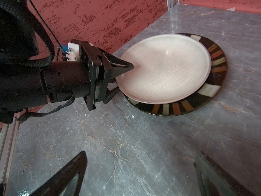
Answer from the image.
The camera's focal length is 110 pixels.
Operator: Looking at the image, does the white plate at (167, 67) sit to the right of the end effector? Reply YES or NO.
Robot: YES
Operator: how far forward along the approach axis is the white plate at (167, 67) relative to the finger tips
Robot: Estimated 0.193 metres.
